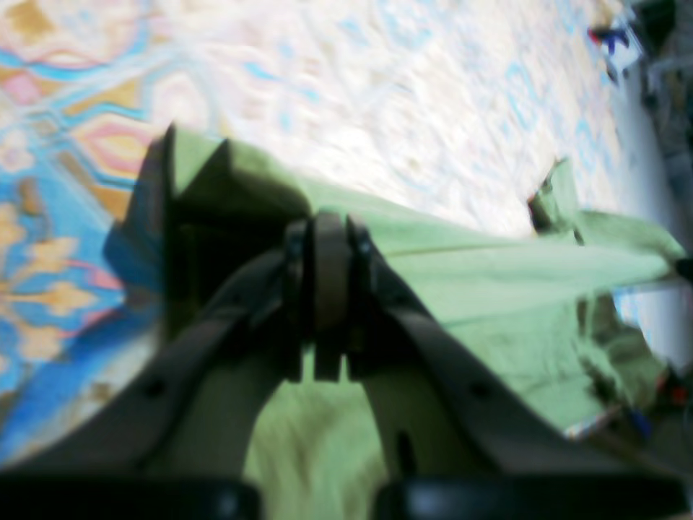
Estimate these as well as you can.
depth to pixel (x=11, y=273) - 5 in.
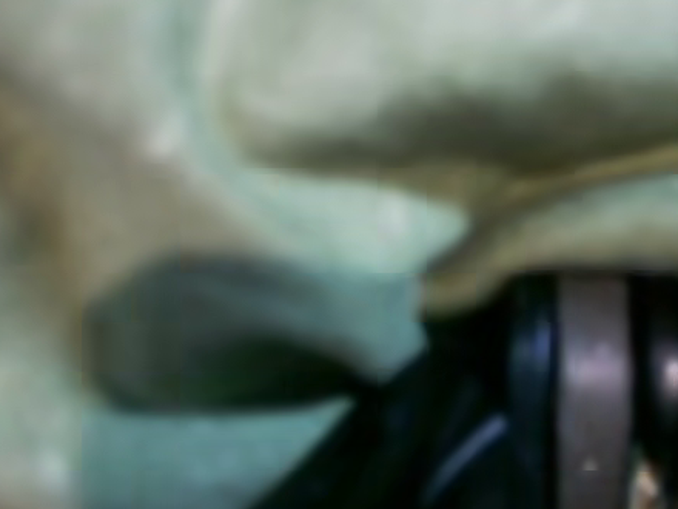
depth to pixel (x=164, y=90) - 4 in.
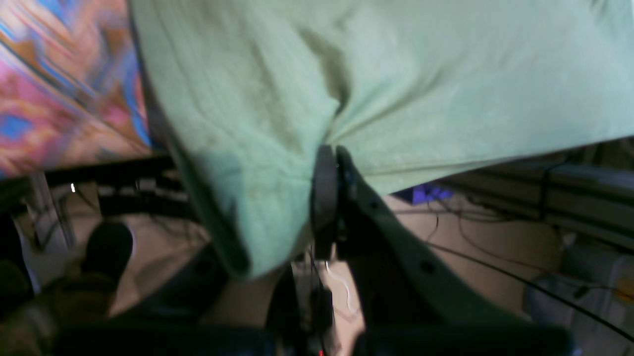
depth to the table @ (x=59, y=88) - 6 in.
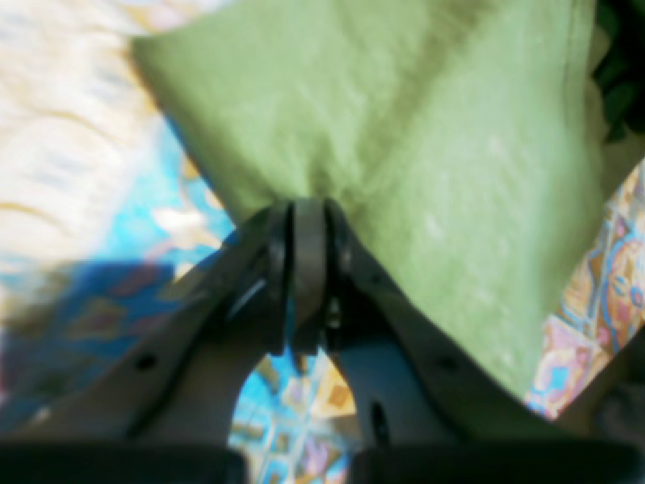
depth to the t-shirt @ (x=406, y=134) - 6 in.
